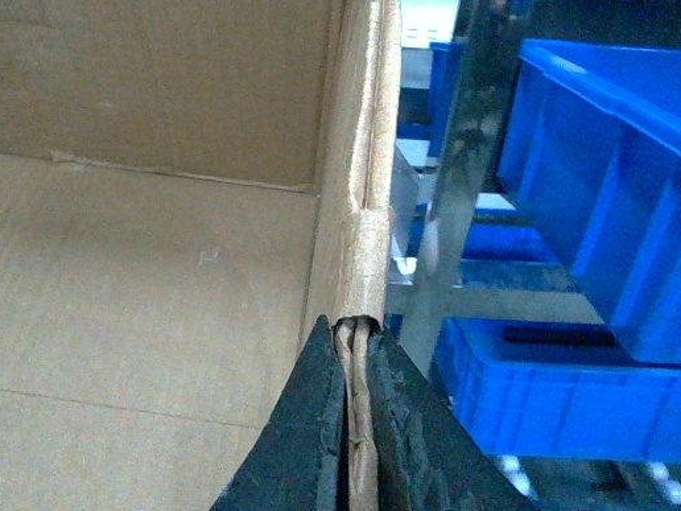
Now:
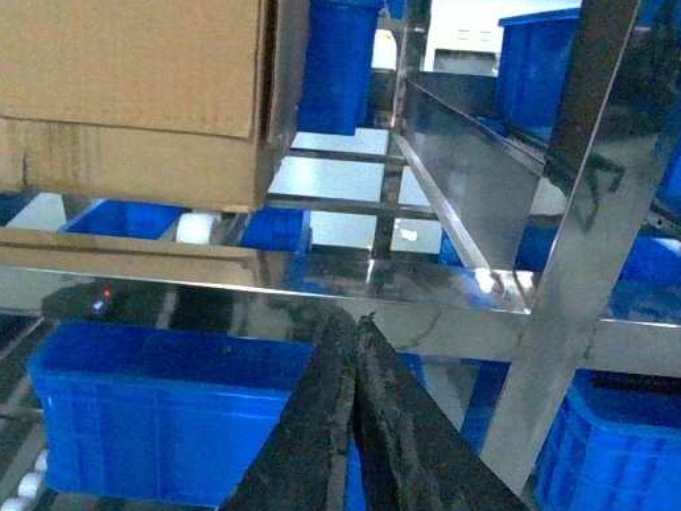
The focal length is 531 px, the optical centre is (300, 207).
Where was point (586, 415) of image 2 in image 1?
[482, 357]
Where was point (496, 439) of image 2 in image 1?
hidden
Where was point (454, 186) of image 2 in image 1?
hidden
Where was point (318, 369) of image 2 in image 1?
on the gripper
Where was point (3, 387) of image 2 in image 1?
hidden
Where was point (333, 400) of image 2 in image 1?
on the gripper
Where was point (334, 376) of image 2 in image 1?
on the gripper
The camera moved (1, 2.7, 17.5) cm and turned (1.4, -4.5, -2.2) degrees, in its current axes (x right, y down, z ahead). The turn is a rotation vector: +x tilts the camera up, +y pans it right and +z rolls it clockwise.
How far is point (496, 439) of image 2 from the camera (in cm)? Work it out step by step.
In image 1: hidden, so can't triangulate
Estimated depth ~ 32.0 cm
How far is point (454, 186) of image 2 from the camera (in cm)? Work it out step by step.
In image 1: hidden, so can't triangulate
Estimated depth ~ 53.7 cm
